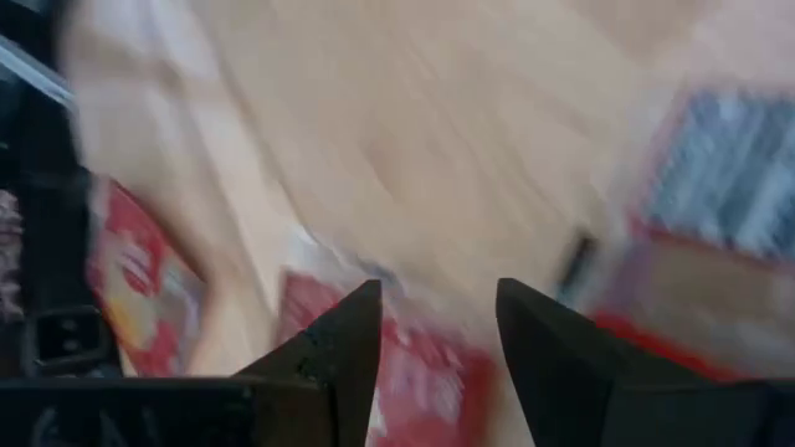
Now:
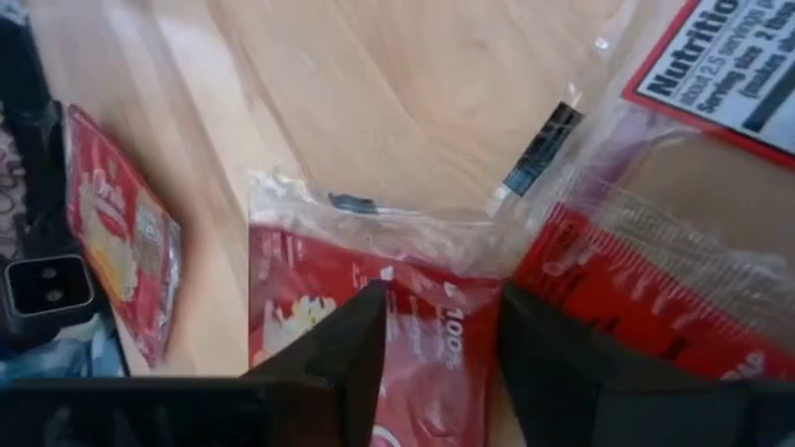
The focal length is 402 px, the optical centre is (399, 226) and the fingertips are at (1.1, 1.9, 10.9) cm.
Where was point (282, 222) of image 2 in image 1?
[314, 273]
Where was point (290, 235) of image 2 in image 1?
[320, 286]
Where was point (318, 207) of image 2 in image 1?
[348, 268]
